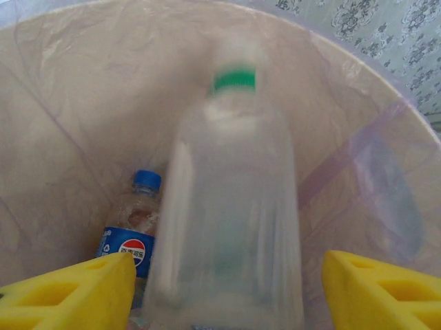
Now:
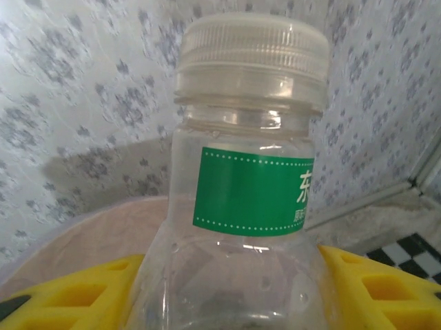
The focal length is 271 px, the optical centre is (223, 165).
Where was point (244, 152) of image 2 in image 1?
moved
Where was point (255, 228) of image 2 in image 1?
moved
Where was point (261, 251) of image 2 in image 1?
moved
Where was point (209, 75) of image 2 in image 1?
moved
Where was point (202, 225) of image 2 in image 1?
moved
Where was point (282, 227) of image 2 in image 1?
moved
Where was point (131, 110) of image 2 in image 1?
out of view
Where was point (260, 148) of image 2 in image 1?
moved
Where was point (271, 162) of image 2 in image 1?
moved
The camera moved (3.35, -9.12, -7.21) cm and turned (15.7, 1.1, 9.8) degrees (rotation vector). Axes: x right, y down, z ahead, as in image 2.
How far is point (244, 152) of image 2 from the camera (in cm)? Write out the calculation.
Same point in image 1: it moved, so can't triangulate
Estimated depth ~ 6.7 cm
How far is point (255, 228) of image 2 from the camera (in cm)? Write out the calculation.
Same point in image 1: it moved, so can't triangulate
Estimated depth ~ 6.9 cm
